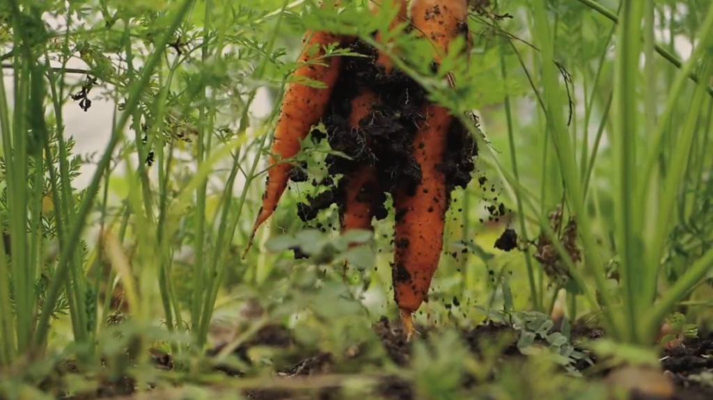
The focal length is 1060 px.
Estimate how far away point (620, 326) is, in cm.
49.6
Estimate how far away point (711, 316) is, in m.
0.646
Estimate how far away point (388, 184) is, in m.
0.588
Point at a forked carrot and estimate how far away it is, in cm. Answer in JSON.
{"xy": [299, 118], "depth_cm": 59.5}
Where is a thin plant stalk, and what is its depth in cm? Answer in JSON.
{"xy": [518, 201], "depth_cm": 62.4}
